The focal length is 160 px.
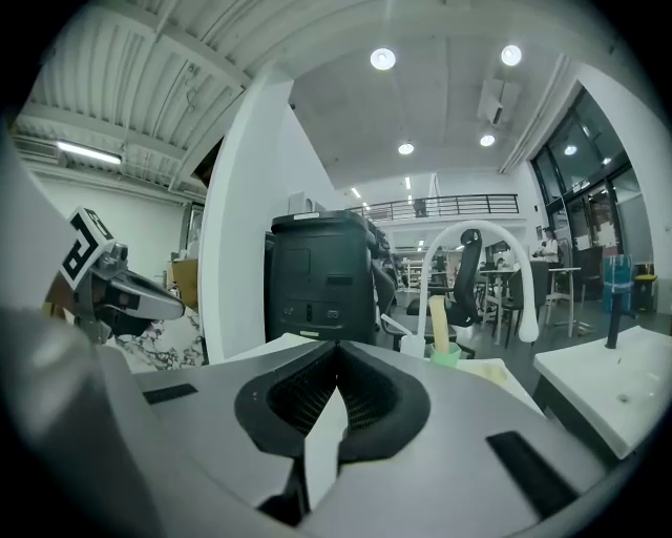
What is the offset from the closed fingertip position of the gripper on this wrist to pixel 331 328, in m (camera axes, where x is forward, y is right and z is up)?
(0.611, -0.025, -0.253)

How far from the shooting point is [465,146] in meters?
3.621

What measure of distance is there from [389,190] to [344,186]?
1772 mm

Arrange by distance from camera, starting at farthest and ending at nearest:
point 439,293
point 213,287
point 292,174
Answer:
1. point 292,174
2. point 439,293
3. point 213,287

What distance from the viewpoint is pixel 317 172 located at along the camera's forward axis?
10.019 ft

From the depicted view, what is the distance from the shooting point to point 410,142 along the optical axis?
13.512 ft

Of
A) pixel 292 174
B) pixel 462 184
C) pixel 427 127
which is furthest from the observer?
pixel 462 184

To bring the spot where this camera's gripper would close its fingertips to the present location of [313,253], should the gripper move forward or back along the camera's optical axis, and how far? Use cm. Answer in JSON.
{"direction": "forward", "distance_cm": 65.7}

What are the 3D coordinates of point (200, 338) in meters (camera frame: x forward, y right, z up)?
(0.672, -0.773, -0.422)

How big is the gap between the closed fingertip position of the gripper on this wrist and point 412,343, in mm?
293

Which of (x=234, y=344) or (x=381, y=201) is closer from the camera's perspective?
(x=234, y=344)

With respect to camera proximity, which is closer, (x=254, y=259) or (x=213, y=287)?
(x=213, y=287)

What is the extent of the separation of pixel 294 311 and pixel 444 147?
6.376 metres

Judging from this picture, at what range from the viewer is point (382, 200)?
20.148 feet

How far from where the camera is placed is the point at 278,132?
82.6cm

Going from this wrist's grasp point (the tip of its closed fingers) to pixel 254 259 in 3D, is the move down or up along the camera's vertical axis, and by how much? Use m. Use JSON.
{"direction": "up", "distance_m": 0.076}

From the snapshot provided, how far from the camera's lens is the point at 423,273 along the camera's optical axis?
12.44 inches

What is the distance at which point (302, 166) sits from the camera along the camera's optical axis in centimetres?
259.2

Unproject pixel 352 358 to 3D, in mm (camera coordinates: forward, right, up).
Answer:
(84, 8, -56)

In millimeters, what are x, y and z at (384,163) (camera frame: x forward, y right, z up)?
(5143, 1722, 3690)

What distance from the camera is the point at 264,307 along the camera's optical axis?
0.775m

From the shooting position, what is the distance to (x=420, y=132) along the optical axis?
12.128 ft

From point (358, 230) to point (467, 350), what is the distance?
4.550ft

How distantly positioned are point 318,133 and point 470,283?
5660mm

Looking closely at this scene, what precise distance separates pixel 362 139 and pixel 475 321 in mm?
5588

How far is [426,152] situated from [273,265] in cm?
618.3

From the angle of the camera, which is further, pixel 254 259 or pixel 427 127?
pixel 427 127
